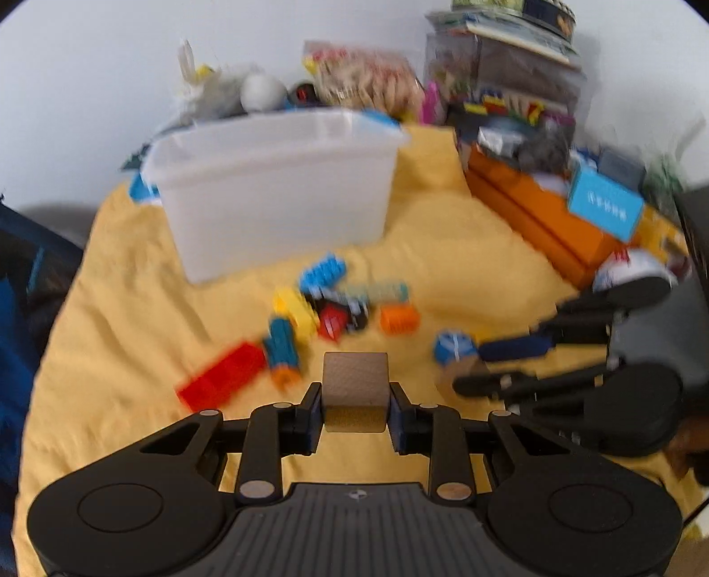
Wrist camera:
Q1. How much farther than the point at (174, 177) is the point at (290, 211) from the camera? No need to be exact.
A1. Roughly 9 centimeters farther from the camera.

Q2. How much farther than the point at (474, 344) is the point at (534, 206) from the camera? No need to be exact.
A2. Roughly 15 centimeters farther from the camera.

Q3. How much farther than the point at (576, 334) is the point at (314, 300) from the camera? No need to be exact.
A3. Roughly 12 centimeters farther from the camera.

Q4. Depth reading at the point at (635, 339)? No need to be exact.
A4. The camera is 13 centimeters from the point at (635, 339).

